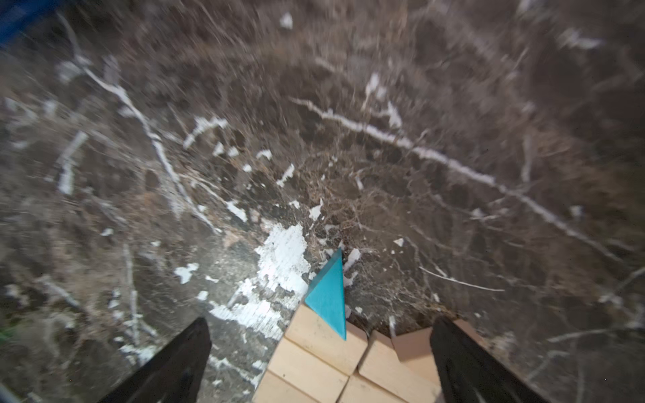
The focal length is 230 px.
From the camera's point of view, is the spot at (181, 70) more than 0.3 meters away? (yes/no) Answer: no
How far from the camera would you say the spot at (196, 55) is? Report lengths in meters. Digits only. Answer: 0.192
If you stretched a string from the spot at (484, 331) straight to the spot at (63, 313), how long would it be? Report lengths in meters. Digits only. Answer: 0.374
What's the z-distance of the spot at (63, 313) from the camera? Report lengths in meters. Digits only. Answer: 0.211
Give the depth of the spot at (400, 34) relative to the camera. Report lengths in meters. Digits only. Answer: 0.178
